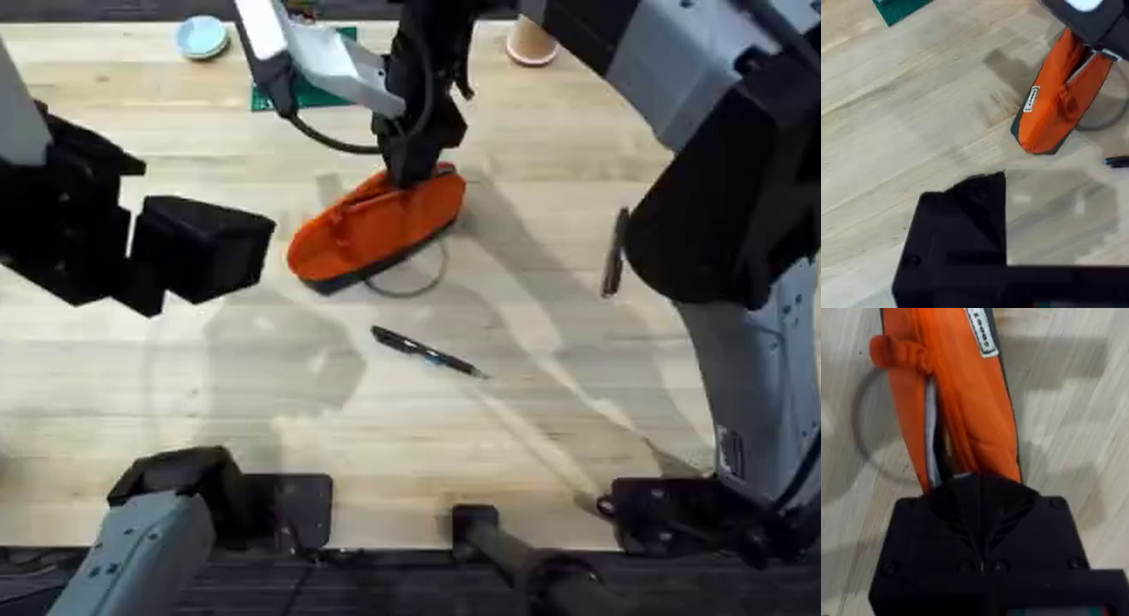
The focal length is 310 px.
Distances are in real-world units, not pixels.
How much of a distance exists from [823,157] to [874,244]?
0.152 meters

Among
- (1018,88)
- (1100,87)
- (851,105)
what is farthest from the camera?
(851,105)

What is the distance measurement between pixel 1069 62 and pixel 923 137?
237mm

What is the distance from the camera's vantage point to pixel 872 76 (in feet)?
1.648

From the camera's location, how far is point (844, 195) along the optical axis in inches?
19.14

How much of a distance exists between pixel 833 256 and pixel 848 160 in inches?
5.58

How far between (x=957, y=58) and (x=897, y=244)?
0.961ft

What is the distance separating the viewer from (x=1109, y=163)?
17.03 inches

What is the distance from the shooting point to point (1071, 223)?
1.436ft

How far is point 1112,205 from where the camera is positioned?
1.420 ft

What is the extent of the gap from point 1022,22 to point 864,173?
1.095 feet

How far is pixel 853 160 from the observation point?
49.1cm

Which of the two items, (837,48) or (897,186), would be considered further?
(837,48)

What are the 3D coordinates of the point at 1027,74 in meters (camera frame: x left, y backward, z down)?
(-0.081, -0.471, -0.121)

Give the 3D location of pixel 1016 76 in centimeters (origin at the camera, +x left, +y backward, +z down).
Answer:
(-6.4, -47.3, -11.8)

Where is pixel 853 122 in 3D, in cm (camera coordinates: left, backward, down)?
(18.3, -49.8, -4.8)

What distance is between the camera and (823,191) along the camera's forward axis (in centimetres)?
49.1

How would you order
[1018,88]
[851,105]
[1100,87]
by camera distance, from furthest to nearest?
[851,105] > [1018,88] > [1100,87]

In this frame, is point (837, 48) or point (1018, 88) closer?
point (1018, 88)

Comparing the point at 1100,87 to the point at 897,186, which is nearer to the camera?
the point at 1100,87

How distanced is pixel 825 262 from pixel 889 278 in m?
0.098

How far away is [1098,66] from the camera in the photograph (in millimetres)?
388

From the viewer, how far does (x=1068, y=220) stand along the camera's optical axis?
1.440ft
